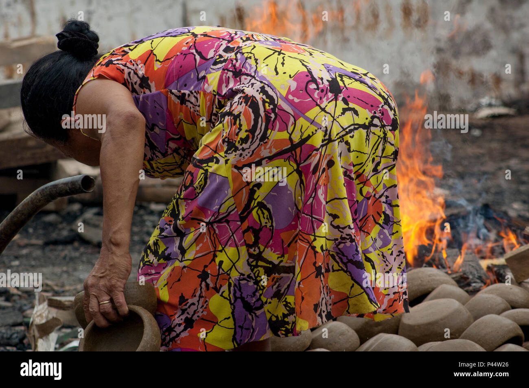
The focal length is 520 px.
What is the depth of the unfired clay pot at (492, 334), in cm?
276.4
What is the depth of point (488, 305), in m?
3.094
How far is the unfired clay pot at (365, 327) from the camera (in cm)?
309.0
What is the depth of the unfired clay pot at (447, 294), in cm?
326.2
